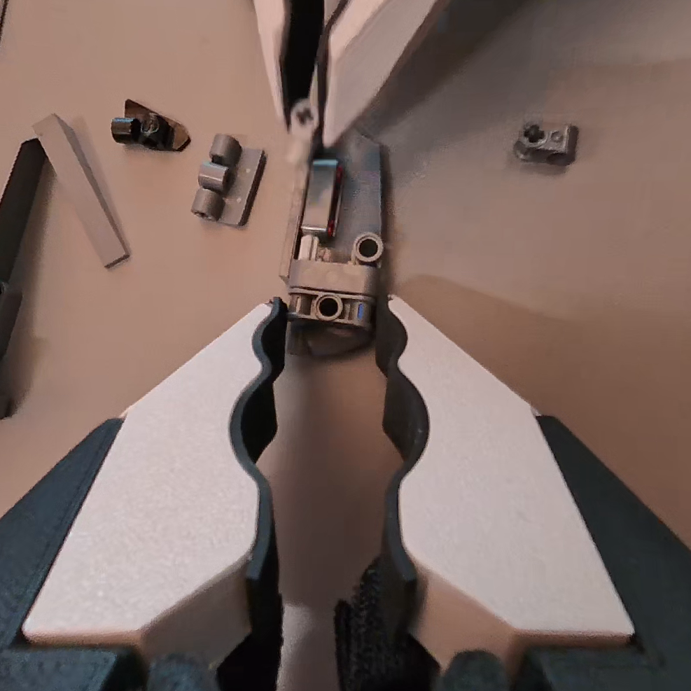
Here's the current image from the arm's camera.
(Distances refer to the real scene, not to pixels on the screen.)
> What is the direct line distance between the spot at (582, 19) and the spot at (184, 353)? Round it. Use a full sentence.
Taking depth into account, the spot at (582, 19) and the spot at (184, 353) are 15 cm apart.
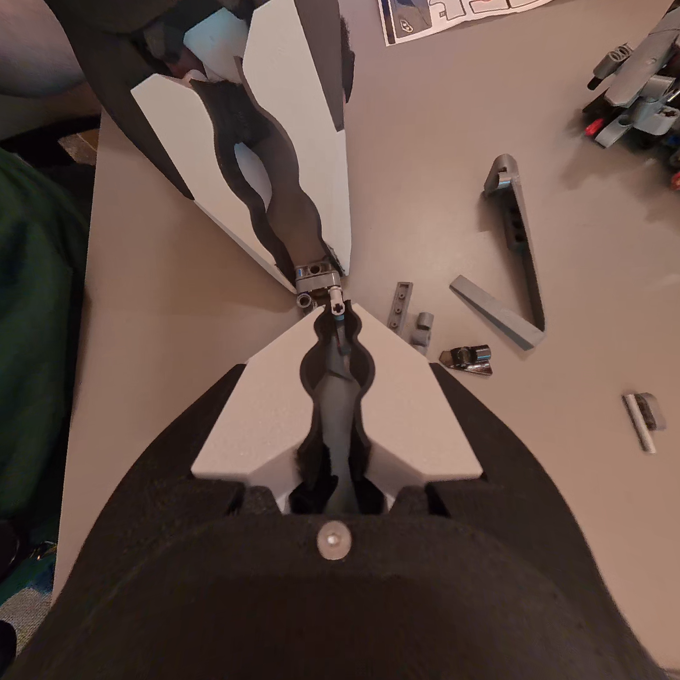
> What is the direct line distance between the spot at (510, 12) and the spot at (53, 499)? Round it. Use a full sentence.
Taking depth into account, the spot at (510, 12) and the spot at (53, 499) are 41 cm apart.
